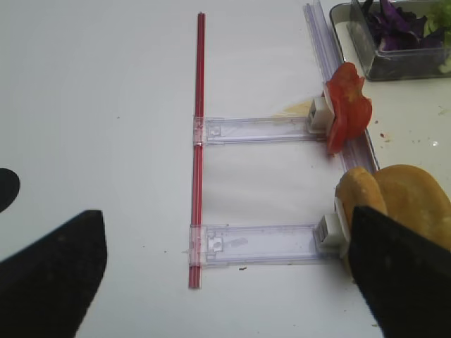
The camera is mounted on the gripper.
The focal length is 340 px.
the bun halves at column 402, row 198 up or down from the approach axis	down
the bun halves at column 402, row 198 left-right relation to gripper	right
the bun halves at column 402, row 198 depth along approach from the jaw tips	14.3 cm
